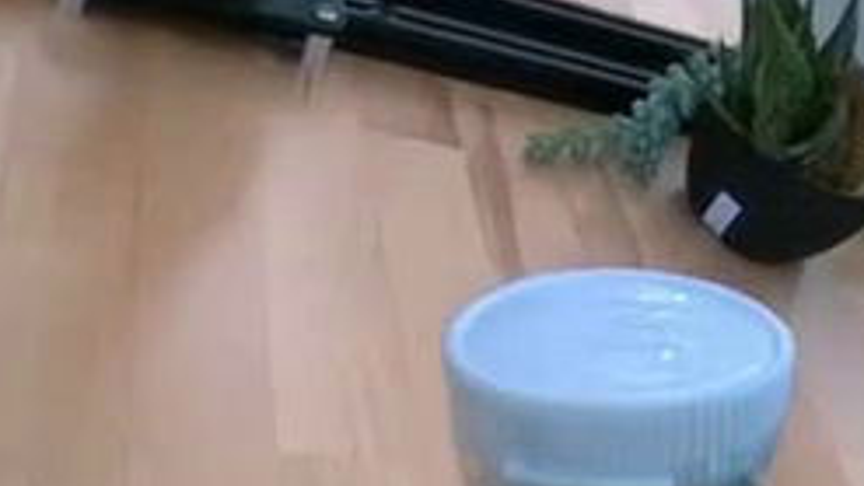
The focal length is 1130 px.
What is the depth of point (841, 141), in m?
0.488
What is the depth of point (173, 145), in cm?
44.5
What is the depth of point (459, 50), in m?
0.551
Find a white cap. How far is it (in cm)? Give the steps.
Pixel: (617, 365)
Endpoints: (449, 382), (788, 382)
Size in pixels = 788 − 449 = 339 px
Real size ≈ 2.5 cm
Depth = focal length × real size / size in pixels = 1130 × 2.5 / 339 = 8.3 cm
